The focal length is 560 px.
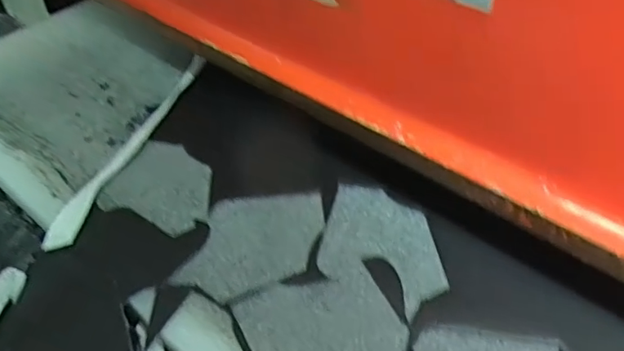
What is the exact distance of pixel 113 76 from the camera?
65.3 centimetres

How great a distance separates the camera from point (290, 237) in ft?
1.61

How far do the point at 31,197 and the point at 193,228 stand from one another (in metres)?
0.17

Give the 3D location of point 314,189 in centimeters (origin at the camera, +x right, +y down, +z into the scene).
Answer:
(0.2, 1.3, 52.6)

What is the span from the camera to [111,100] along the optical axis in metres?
0.63

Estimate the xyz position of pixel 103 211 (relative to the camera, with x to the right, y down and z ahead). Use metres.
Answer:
(-0.191, 0.033, 0.517)

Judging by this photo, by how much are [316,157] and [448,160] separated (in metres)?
0.14

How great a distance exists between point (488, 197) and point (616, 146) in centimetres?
9.9

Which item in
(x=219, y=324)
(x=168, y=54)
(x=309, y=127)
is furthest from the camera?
(x=168, y=54)

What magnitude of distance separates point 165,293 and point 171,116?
0.721 feet

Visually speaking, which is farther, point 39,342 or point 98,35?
point 98,35

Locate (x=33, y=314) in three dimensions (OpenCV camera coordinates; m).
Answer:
(-0.230, 0.115, 0.466)

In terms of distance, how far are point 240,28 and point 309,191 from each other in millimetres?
180

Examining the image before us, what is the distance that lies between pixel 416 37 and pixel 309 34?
0.11 meters

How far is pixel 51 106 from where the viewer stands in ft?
2.04

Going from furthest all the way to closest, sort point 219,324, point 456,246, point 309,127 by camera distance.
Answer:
point 309,127 > point 456,246 > point 219,324

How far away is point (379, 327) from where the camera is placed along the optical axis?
0.43 meters

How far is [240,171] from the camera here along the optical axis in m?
0.55

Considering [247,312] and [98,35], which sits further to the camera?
[98,35]

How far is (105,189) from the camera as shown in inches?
20.95

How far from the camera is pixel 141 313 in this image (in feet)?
1.49

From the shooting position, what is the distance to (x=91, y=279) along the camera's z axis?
19.16 inches

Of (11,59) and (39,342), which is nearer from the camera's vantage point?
(39,342)
